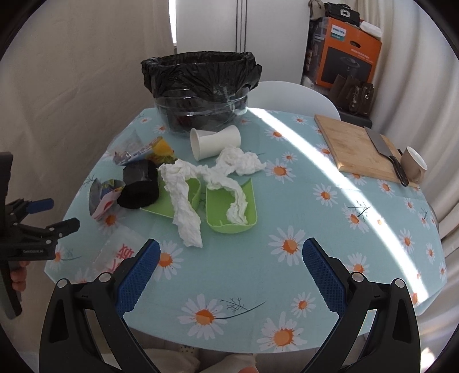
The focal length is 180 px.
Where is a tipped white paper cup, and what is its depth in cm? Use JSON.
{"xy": [215, 142], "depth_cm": 31.5}
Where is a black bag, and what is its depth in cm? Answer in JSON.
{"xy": [201, 86], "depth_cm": 27.9}
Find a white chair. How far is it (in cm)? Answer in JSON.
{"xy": [287, 97], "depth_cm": 55.6}
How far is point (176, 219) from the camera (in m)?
0.230
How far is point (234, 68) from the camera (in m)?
0.278
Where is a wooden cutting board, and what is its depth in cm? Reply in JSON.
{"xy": [359, 146], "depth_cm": 39.0}
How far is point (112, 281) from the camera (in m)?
0.060
